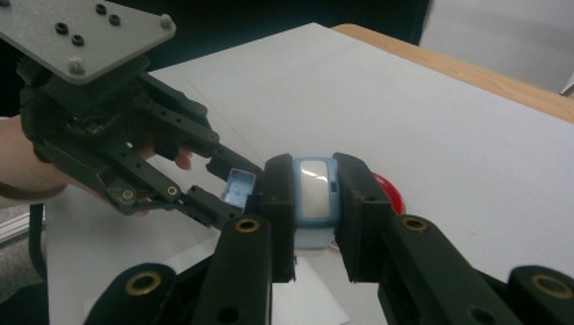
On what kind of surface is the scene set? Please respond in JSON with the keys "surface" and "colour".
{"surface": "tabletop", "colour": "white"}
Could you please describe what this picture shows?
A black gripper holds a light-blue and white object over a white surface, while a second black gripper at the left, with a person's hand behind it, holds a small blue piece, and a red object is partly visible behind the jaws.
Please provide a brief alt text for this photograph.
Two black grippers above a white tabletop
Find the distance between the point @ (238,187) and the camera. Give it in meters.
0.182
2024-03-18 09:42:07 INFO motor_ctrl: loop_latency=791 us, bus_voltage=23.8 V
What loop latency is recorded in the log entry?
791 us
